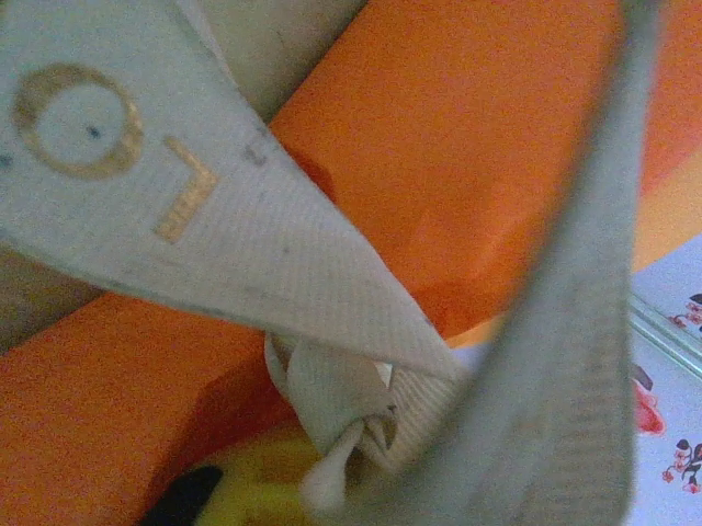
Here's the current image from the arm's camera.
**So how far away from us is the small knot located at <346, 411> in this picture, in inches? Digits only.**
2.7

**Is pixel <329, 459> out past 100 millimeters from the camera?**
no

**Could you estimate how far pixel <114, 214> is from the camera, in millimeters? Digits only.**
60

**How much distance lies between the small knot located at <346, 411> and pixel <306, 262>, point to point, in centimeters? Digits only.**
2.5

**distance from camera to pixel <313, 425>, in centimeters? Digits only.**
7.2

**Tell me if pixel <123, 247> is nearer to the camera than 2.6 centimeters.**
no

